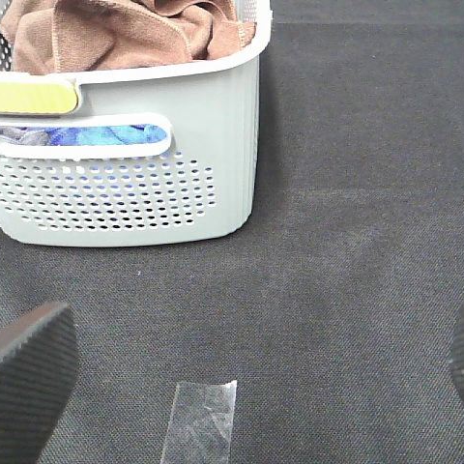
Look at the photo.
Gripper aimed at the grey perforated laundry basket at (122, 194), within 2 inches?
no
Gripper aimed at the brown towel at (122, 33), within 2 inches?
no
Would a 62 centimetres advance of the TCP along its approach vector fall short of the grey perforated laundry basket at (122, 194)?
no
